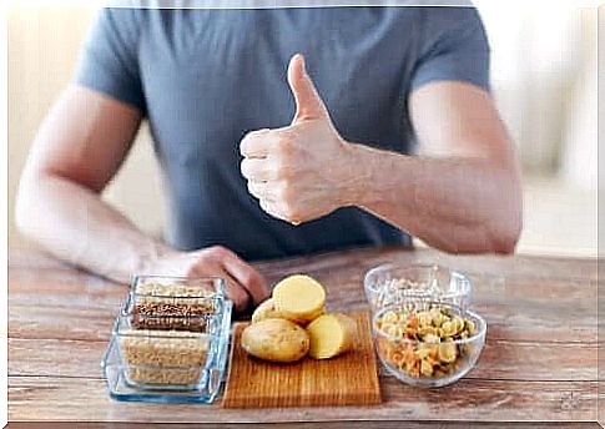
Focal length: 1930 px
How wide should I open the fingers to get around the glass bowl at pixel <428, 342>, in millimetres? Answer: Close to 120 millimetres.
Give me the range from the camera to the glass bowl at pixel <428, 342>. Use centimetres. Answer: The glass bowl at pixel <428, 342> sits about 212.5 centimetres away.
